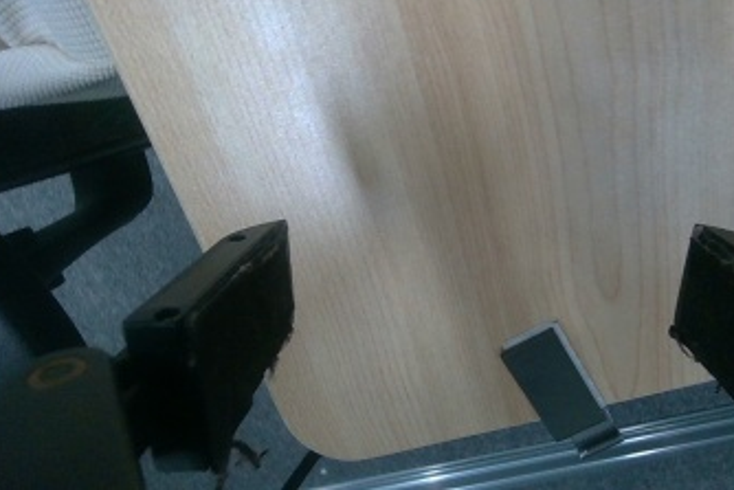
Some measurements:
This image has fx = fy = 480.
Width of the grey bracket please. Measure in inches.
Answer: 0.8 inches.
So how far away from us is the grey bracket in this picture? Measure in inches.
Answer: 6.4 inches.
